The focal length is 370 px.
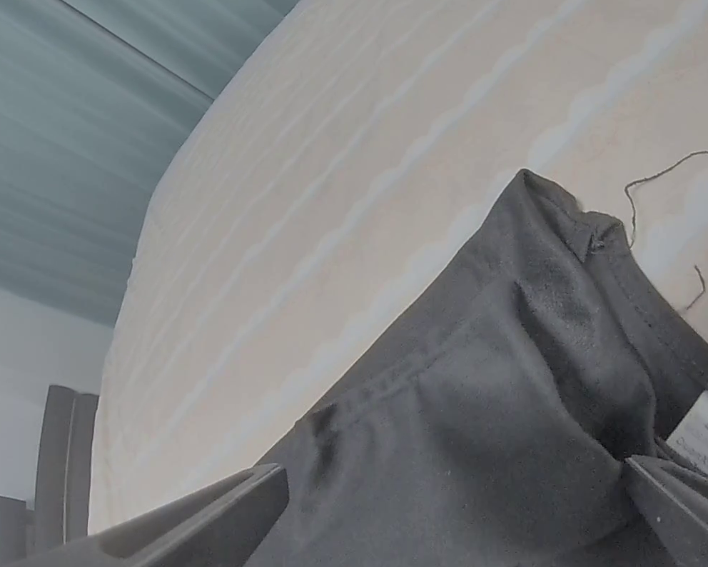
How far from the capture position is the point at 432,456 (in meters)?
0.131

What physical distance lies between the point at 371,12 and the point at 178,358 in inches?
18.79

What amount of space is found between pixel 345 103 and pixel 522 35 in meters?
0.179

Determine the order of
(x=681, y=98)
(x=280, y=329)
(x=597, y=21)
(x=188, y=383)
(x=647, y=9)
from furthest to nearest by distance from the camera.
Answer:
(x=188, y=383), (x=280, y=329), (x=597, y=21), (x=647, y=9), (x=681, y=98)

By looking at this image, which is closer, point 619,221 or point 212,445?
point 619,221

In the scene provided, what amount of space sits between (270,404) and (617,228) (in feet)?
0.743

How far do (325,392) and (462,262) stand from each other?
0.107 meters

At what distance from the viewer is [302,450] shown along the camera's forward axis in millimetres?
193

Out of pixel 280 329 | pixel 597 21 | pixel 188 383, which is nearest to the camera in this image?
pixel 597 21

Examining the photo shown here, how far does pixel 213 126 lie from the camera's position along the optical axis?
90.5cm

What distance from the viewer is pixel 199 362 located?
0.366 metres

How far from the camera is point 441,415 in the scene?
0.446 feet

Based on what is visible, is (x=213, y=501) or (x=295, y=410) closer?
(x=213, y=501)

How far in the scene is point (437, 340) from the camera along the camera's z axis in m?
0.155

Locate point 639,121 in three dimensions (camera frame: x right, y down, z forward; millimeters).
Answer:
(120, -72, 120)

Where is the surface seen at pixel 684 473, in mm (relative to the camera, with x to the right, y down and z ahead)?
(72, 45, 56)

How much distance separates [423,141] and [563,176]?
10.4 centimetres

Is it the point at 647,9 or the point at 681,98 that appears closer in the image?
the point at 681,98

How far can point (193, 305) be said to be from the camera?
441 millimetres

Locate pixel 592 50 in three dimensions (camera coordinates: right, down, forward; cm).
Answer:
(12.1, -12.8, 14.9)

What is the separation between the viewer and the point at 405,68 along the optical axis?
0.912 ft

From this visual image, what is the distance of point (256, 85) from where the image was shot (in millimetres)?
717

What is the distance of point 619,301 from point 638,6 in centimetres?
17.7
